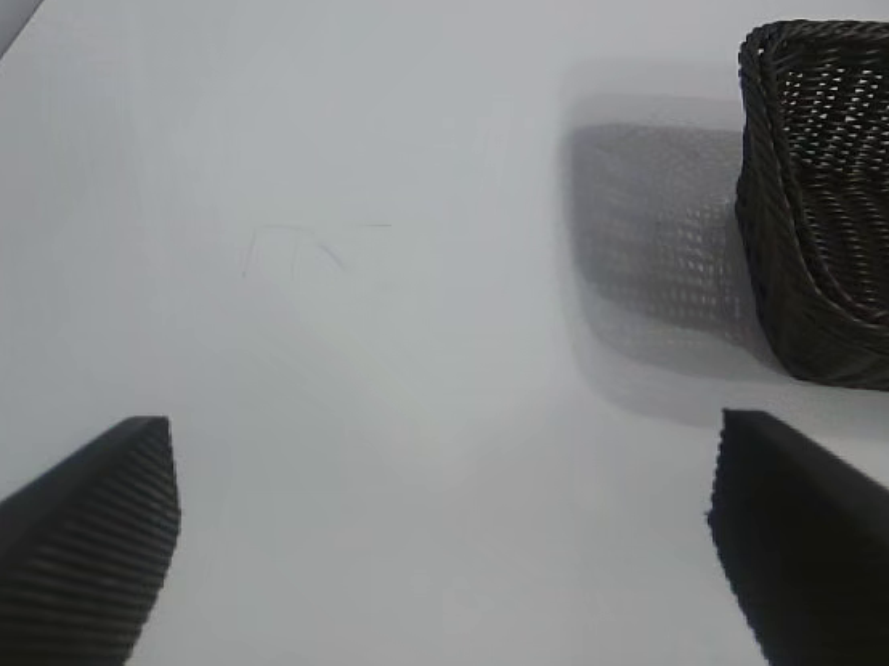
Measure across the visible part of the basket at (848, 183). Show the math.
True span ~ 18.9 cm
Opposite edges: (846, 21), (846, 385)
Span in the image = 385 - 21 = 364 px
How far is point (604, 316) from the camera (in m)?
0.435
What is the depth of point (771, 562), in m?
0.108
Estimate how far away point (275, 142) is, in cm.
49.7
